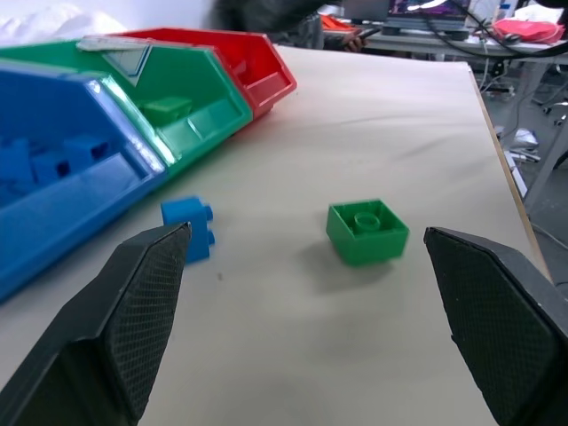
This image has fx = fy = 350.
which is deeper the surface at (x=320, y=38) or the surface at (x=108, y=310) The surface at (x=320, y=38)
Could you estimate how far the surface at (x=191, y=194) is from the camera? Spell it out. Twenty-five centimetres
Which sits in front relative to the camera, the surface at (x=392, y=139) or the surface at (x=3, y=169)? The surface at (x=3, y=169)
